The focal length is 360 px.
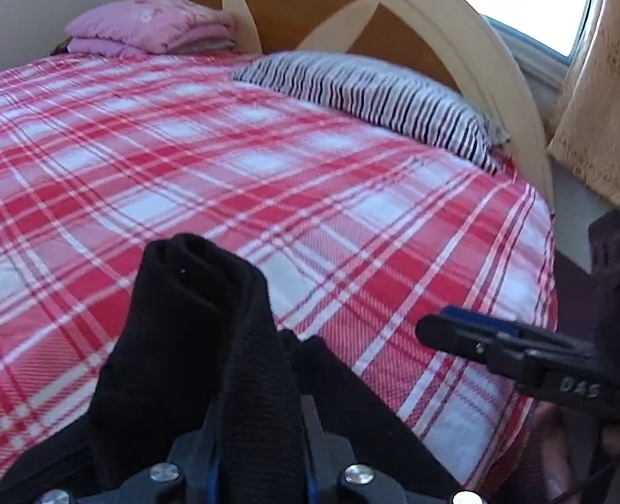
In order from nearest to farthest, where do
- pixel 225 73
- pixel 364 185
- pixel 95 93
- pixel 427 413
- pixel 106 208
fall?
1. pixel 427 413
2. pixel 106 208
3. pixel 364 185
4. pixel 95 93
5. pixel 225 73

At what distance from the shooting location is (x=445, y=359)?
21.5 centimetres

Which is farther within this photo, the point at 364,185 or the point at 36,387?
the point at 364,185

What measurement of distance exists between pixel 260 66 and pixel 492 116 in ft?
1.845

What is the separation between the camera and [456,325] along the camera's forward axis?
195mm

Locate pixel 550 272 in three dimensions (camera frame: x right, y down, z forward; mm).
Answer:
(265, 10, 332)

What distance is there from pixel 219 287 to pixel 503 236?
1.092 feet

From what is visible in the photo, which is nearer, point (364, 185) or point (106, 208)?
point (106, 208)

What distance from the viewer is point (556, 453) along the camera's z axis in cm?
15.4

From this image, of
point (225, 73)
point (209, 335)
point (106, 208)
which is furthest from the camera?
point (225, 73)

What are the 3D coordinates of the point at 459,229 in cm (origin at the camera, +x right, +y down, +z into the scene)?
(15.2, -2.7, 34.6)

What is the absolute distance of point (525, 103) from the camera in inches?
28.08

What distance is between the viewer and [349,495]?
6.9 centimetres

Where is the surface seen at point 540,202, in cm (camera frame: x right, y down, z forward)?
(38.2, -9.6, 50.6)

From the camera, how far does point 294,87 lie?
721 millimetres

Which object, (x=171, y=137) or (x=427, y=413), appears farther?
(x=171, y=137)

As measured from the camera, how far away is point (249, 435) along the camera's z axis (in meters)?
0.084

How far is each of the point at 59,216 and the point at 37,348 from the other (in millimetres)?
149

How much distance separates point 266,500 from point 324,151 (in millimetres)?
455

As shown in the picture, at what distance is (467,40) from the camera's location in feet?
2.395

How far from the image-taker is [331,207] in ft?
1.103

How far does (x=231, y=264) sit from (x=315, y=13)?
42.50 inches

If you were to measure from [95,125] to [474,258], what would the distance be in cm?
50.4
